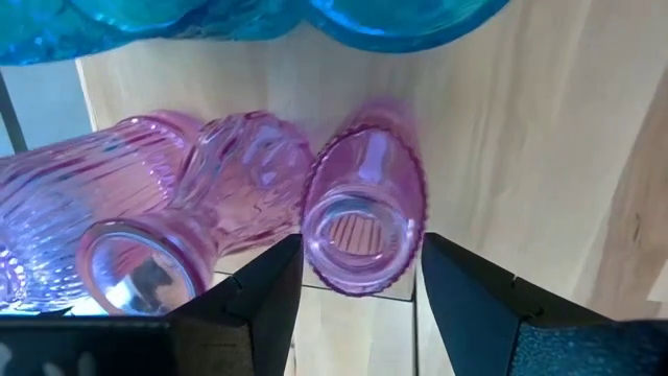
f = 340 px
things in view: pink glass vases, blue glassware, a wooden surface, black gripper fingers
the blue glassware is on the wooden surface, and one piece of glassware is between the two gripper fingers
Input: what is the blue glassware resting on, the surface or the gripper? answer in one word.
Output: surface
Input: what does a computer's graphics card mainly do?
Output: renders images for the display
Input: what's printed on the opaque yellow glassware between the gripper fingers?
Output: it's actually see-through and pink, with no print
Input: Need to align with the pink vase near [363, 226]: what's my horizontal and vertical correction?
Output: 1 millimeter to the left and 8 millimeters up should do it.
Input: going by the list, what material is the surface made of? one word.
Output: wood
